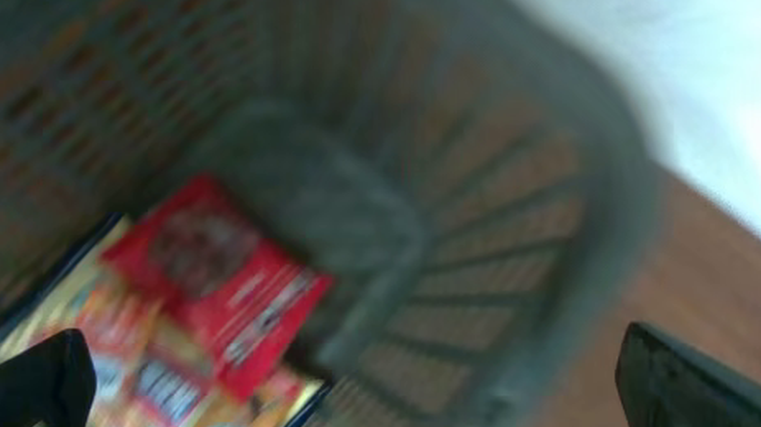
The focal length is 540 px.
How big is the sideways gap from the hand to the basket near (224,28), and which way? 0.096 meters left
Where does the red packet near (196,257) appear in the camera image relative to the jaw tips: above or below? Above
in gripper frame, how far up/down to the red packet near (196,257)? 0.175 meters down
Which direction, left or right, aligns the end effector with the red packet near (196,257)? Left
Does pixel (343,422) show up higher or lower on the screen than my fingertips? Lower
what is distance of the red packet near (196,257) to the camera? 0.419 meters
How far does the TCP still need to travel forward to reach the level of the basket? 0.309 meters
